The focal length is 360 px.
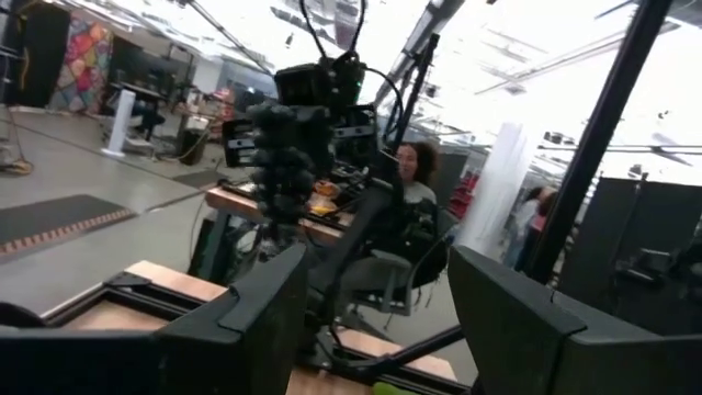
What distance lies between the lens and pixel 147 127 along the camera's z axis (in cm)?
515.5

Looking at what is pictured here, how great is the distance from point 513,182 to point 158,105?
5.11 metres

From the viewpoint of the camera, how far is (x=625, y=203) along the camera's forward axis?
2.68 metres

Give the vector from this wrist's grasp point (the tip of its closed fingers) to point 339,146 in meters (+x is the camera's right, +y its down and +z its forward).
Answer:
(-0.026, -0.082, 0.304)

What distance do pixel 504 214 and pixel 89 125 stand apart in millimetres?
6281

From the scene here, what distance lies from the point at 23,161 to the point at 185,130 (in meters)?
2.16

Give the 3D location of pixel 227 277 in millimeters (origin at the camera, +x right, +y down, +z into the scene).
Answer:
(-780, 476, 2199)

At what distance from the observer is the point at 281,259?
9.2 centimetres

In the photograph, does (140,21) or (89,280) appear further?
(140,21)

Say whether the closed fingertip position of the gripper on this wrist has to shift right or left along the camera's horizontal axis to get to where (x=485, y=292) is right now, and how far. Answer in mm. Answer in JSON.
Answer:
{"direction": "right", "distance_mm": 21}

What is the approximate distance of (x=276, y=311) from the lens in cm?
7.4

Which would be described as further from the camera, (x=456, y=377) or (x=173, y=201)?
(x=173, y=201)

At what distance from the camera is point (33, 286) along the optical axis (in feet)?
6.00

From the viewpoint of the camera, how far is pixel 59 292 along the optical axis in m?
1.85

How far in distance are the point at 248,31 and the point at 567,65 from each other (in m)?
4.20

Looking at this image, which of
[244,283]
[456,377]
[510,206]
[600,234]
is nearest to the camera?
[244,283]

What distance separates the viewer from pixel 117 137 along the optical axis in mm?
4635

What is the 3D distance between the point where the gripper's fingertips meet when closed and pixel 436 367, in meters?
0.78

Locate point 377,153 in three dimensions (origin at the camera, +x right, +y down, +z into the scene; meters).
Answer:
(0.028, -0.055, 0.411)

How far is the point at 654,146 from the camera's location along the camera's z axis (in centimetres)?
367.1

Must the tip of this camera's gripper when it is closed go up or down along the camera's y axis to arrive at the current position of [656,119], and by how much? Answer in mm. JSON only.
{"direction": "up", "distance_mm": 865}

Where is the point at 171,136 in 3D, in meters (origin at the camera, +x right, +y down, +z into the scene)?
(-2.703, -0.949, 5.258)

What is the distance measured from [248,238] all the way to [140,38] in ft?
14.27

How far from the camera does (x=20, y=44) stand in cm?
339.0

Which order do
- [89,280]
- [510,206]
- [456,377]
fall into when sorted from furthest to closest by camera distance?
[510,206]
[89,280]
[456,377]

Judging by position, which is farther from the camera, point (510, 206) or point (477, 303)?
point (510, 206)

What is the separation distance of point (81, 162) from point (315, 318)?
176.80 inches
